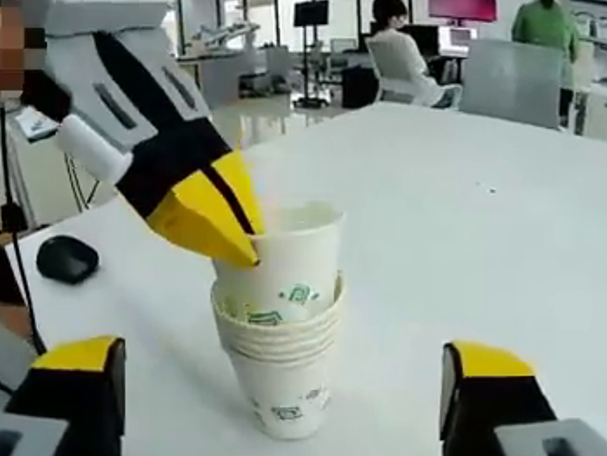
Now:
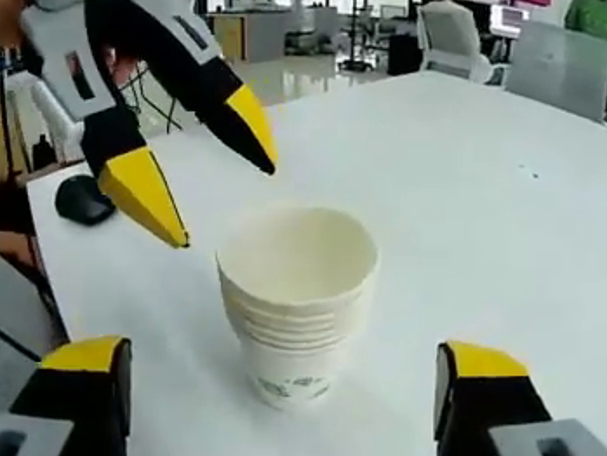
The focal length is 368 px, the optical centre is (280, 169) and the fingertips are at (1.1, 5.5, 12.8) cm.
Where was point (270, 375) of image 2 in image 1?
[266, 396]
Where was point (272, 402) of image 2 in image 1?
[270, 424]
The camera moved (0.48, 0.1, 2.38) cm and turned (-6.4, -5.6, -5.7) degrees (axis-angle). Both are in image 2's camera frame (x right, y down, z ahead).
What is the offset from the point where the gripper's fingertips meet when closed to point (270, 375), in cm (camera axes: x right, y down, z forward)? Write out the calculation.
Match in image 1: (266, 396)
Lens distortion: too large to triangulate
Depth by eye: about 16.8 cm
Right of the camera: about -0.5 cm
Down from the camera: about 10.6 cm
From the fingertips = (right, down, depth) - fingertips = (-0.5, 10.6, 16.8) - (1.1, 5.5, 12.8) = (-1.6, 5.1, 4.0) cm
Would closing now pinch that exact spot? no
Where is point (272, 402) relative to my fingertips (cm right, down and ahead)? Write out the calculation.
Match in image 1: (270, 424)
Lens distortion: too large to triangulate
Depth by eye: about 19.6 cm
Right of the camera: about -0.5 cm
Down from the camera: about 14.6 cm
From the fingertips = (right, down, depth) - fingertips = (-0.5, 14.6, 19.6) - (1.1, 5.5, 12.8) = (-1.6, 9.1, 6.8) cm
Would closing now pinch that exact spot? no
